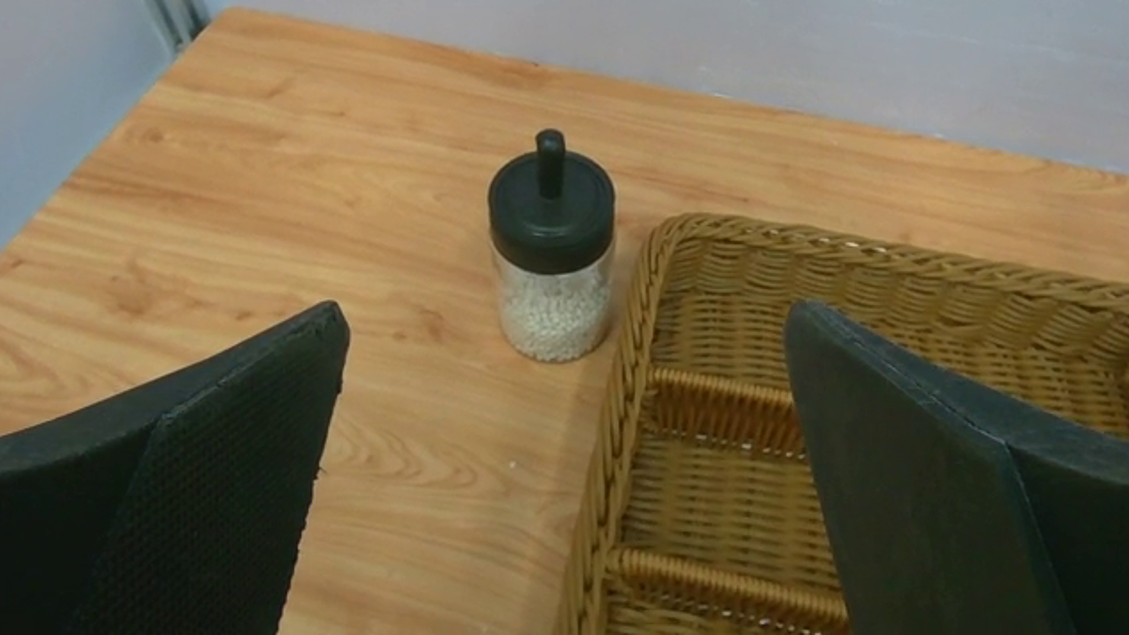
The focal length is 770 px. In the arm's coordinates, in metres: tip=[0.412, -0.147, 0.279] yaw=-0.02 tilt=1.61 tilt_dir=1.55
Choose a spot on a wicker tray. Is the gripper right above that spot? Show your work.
Wicker tray: at (694, 452)
Spot straight below the gripper: (563, 609)
Error right in the picture ≈ 0.066 m
Error up in the picture ≈ 0.089 m
Picture right, in the arm's axes = (cos(yaw), sin(yaw)) = (cos(-0.02), sin(-0.02)) = (1.000, -0.020)
Picture up, in the arm's axes = (-sin(yaw), cos(yaw)) = (0.020, 1.000)
Move = error right · picture right + error up · picture up = 0.066 · (1.000, -0.020) + 0.089 · (0.020, 1.000) = (0.068, 0.088) m
Goal = tip + move = (0.412, -0.147) + (0.068, 0.088) = (0.480, -0.059) m
Distance to move = √(0.068² + 0.088²) = 0.111 m
Lined up (within 0.02 m)? 0.111 ≥ 0.02, so no
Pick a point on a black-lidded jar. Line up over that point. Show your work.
Black-lidded jar: at (552, 198)
Spot straight below the gripper: (563, 609)
Error right in the picture ≈ -0.008 m
Error up in the picture ≈ 0.165 m
Picture right, in the arm's axes = (cos(yaw), sin(yaw)) = (cos(-0.02), sin(-0.02)) = (1.000, -0.020)
Picture up, in the arm's axes = (-sin(yaw), cos(yaw)) = (0.020, 1.000)
Move = error right · picture right + error up · picture up = -0.008 · (1.000, -0.020) + 0.165 · (0.020, 1.000) = (-0.005, 0.165) m
Goal = tip + move = (0.412, -0.147) + (-0.005, 0.165) = (0.407, 0.018) m
Distance to move = √((-0.005)² + 0.165²) = 0.165 m
Already lined up (within 0.02 m)? 0.165 ≥ 0.02, so no
